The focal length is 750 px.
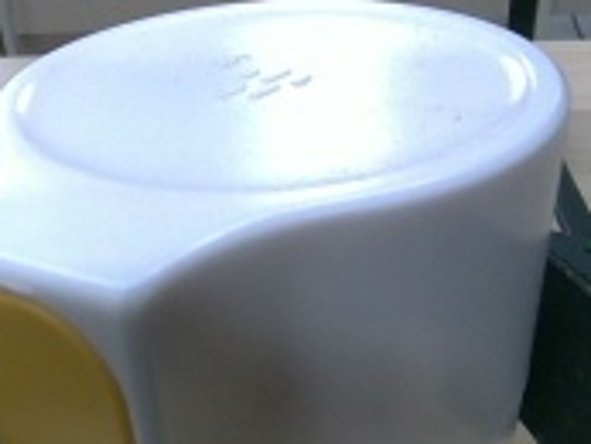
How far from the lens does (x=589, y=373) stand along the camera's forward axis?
0.083 m

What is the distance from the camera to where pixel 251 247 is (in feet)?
0.184

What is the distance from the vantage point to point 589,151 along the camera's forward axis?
0.339 meters

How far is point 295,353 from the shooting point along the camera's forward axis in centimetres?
6.1

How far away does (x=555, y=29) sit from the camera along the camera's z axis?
1.560 meters
